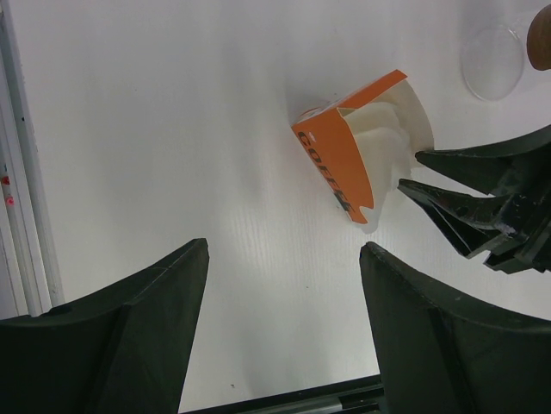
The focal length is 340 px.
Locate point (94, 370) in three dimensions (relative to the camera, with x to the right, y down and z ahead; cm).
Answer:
(-3.5, 3.1, 6.3)

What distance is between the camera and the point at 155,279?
3.85 inches

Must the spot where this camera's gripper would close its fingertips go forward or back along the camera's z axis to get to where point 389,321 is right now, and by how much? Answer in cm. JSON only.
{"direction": "back", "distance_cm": 4.2}

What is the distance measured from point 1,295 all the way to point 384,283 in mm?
404

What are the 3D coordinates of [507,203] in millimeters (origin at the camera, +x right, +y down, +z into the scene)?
(123, -2, 179)

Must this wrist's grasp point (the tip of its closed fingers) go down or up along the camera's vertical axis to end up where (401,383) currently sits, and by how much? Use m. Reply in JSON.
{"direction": "down", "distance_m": 0.032}

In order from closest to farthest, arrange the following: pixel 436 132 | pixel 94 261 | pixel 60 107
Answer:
pixel 60 107
pixel 94 261
pixel 436 132

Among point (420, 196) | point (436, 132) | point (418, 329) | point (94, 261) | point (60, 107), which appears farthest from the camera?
point (436, 132)

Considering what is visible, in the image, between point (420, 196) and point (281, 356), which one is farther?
point (281, 356)

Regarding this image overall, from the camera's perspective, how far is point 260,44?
33.5cm

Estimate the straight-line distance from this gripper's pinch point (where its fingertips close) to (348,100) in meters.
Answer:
0.132

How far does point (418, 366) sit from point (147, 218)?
0.308 m

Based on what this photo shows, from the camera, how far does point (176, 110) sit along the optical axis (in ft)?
1.084

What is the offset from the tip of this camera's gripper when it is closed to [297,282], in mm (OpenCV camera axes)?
(19, 65, 231)

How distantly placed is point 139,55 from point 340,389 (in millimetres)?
435

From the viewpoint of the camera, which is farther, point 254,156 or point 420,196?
point 254,156

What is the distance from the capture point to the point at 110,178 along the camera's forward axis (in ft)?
1.078

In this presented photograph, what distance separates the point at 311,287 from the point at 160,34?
304 mm

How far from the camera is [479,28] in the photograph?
376 mm

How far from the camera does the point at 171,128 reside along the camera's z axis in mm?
332

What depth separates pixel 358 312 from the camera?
0.401 metres

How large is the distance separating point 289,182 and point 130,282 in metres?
0.276

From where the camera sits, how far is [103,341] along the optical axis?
6.6 cm

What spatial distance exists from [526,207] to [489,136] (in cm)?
26.9

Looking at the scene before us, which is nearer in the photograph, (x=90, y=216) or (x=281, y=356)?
(x=90, y=216)

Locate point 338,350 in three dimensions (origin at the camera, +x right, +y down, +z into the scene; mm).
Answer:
(71, 172, 404)

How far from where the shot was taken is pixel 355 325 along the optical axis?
0.402 m
